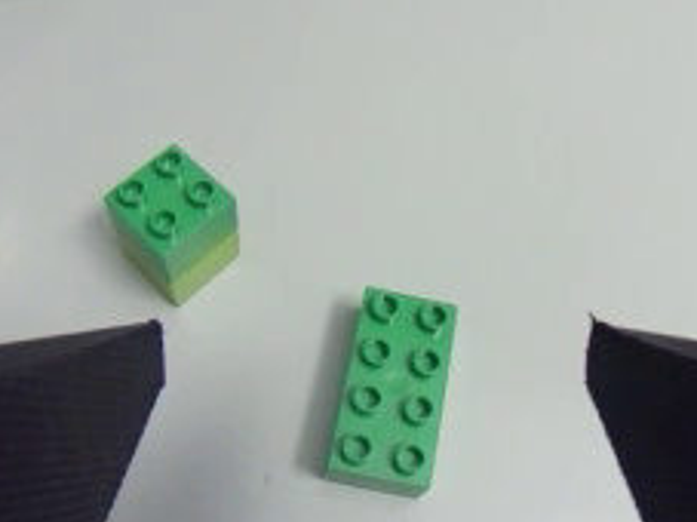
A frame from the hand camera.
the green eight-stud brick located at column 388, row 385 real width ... 3 cm
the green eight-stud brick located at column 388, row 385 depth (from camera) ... 21 cm
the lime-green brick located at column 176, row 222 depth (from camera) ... 21 cm
